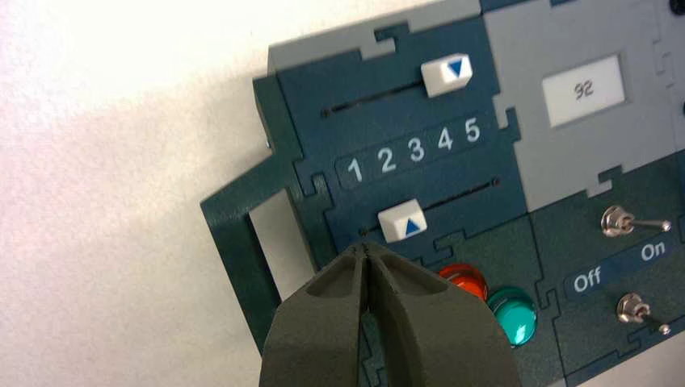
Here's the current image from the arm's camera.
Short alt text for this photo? Gripper over a puzzle-like control panel
What depth does the camera see the bottom slider near x=403, y=220 at? approximately 152 mm
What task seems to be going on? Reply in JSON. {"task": "operating controls on a task board"}
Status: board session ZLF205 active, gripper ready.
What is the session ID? ZLF205
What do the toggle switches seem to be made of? Shiny metal
